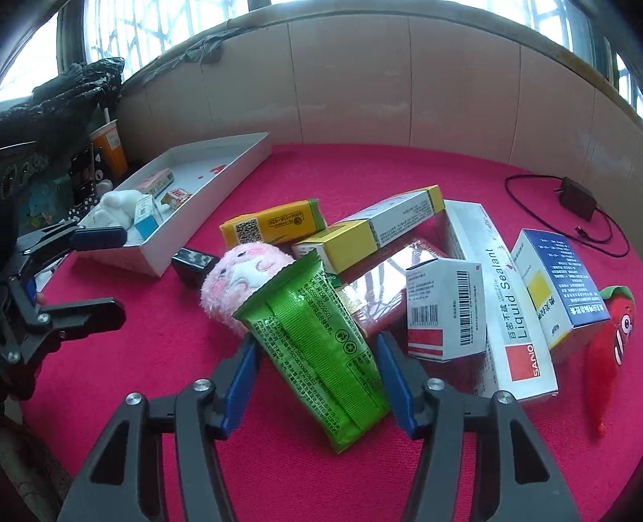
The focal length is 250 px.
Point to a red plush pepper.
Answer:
[613,333]

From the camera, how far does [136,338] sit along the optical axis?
159 mm

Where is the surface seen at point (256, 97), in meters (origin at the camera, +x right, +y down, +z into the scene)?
(-0.115, -0.332, 0.373)

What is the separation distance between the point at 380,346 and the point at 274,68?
0.465 metres

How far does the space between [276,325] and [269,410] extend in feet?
0.186

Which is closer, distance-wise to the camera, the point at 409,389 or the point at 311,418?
the point at 409,389

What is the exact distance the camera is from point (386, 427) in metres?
0.106

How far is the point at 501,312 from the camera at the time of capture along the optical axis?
0.111 metres

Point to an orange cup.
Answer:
(109, 146)

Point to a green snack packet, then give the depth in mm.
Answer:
[322,345], 104 mm

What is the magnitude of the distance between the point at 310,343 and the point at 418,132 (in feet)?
1.342

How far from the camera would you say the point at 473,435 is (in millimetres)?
92

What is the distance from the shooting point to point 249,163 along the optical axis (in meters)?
0.325

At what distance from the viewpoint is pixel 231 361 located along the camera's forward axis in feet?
0.299

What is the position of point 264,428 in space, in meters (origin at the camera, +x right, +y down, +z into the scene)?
(-0.029, 0.084, 0.112)

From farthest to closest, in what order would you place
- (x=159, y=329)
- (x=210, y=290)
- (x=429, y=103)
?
1. (x=429, y=103)
2. (x=159, y=329)
3. (x=210, y=290)

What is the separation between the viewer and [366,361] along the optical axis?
10.7 cm

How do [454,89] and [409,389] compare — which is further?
[454,89]

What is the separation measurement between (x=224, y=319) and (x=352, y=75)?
41.1 cm

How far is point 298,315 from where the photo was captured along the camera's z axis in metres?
0.104
